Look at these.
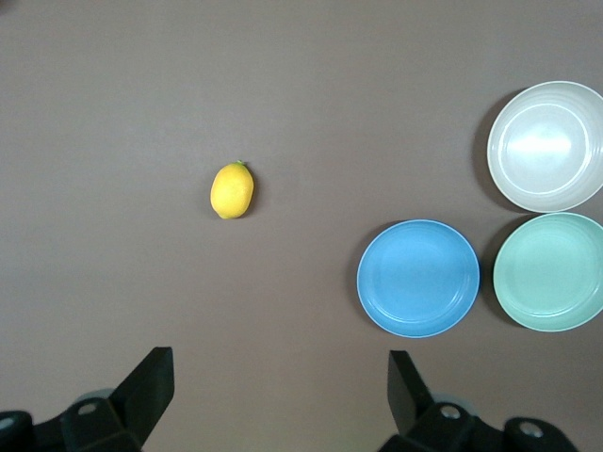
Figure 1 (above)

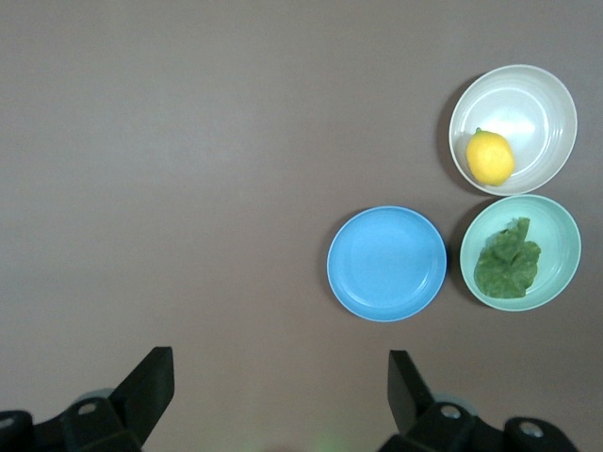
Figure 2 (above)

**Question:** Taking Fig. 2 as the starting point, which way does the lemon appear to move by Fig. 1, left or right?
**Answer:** left

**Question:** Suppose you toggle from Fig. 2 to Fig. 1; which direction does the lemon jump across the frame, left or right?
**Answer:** left

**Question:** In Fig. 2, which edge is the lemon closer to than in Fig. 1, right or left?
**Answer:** right

